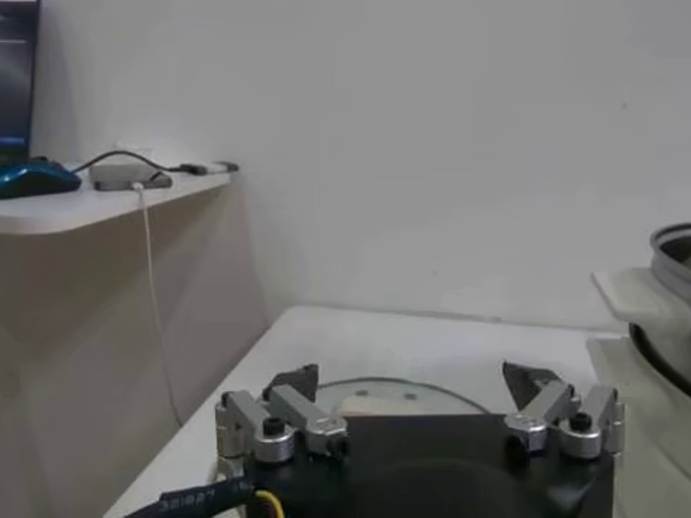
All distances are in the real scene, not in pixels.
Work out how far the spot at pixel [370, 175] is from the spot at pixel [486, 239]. approx 19.4 centimetres
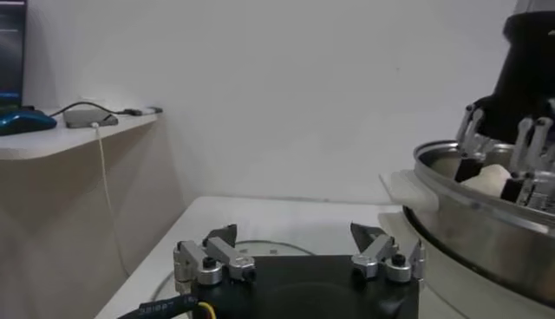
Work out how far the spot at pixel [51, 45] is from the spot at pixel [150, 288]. approx 62.0 centimetres
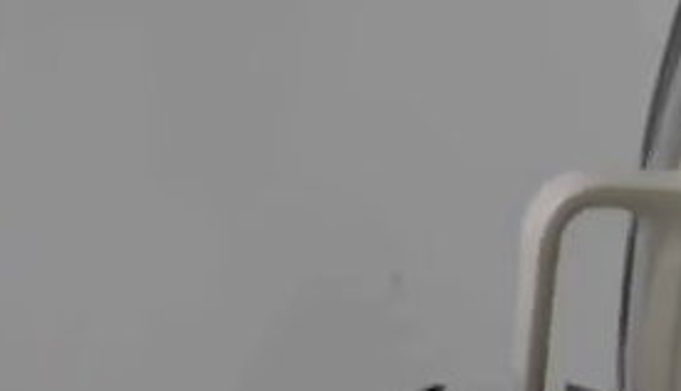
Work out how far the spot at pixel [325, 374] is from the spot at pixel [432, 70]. approx 22.4 centimetres
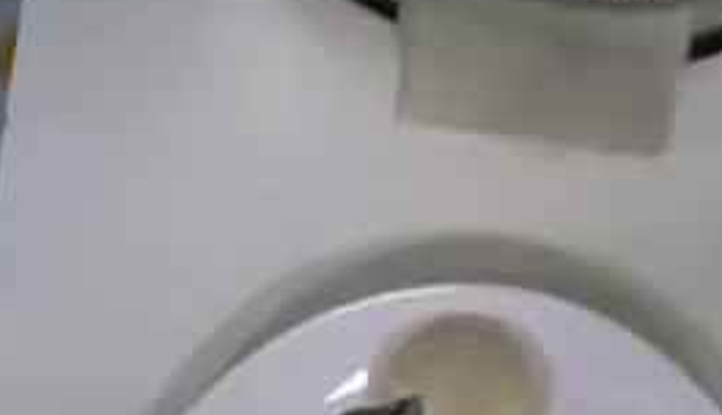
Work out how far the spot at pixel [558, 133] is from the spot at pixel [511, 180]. approx 19.4 centimetres
